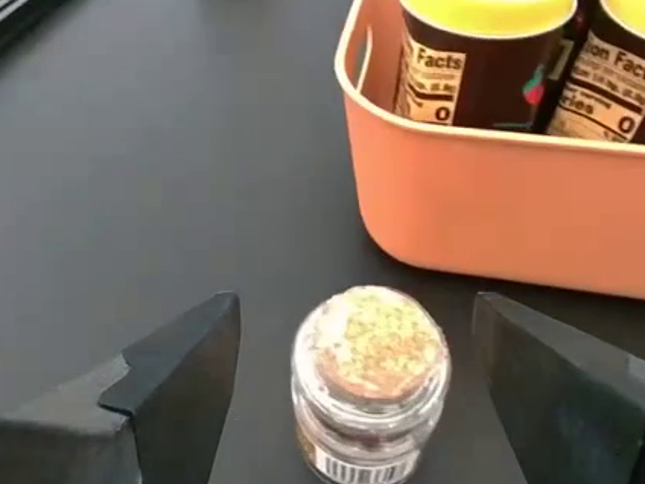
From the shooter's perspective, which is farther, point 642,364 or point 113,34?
point 113,34

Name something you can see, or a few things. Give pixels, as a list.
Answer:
- tiny cork-topped glass jar (368,388)

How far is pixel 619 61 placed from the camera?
14.0 centimetres

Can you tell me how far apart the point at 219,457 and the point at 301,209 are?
11.3 cm

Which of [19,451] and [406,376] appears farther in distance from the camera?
[406,376]

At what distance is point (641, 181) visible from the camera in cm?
13.5

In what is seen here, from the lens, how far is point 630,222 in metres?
0.149

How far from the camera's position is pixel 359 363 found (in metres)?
0.114

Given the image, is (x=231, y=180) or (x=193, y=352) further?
(x=231, y=180)

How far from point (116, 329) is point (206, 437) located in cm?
11.8

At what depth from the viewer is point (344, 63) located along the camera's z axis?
159 mm

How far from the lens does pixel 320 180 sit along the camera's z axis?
0.788 feet

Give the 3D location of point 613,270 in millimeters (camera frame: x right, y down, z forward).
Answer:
(100, 10, 170)

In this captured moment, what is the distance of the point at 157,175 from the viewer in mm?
244

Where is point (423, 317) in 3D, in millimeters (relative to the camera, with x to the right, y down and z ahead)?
(25, 18, 122)

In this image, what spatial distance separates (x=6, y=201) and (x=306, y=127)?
154 millimetres

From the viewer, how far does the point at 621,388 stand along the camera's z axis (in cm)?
6.5

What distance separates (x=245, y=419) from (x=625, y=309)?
0.148 m
